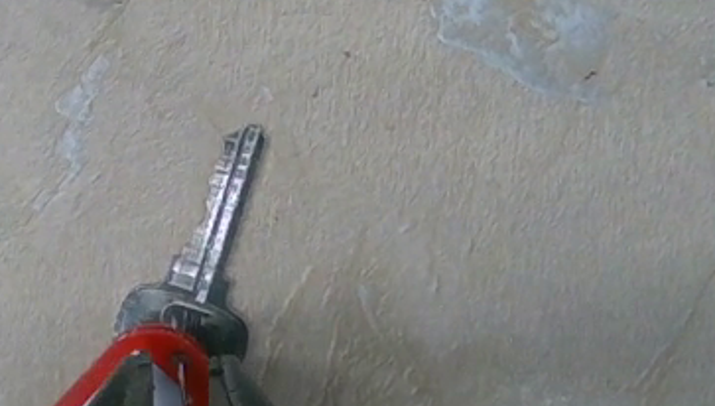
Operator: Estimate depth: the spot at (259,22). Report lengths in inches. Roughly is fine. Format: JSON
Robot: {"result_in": 6}
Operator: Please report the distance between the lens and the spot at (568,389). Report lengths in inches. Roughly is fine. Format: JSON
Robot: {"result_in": 7}
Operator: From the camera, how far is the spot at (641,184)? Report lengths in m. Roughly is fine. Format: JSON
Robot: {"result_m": 0.16}
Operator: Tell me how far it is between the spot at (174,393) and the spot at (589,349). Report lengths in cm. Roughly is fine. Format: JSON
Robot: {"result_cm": 8}
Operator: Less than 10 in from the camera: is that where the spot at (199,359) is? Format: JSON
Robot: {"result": true}
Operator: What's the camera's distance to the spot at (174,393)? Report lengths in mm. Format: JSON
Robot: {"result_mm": 151}
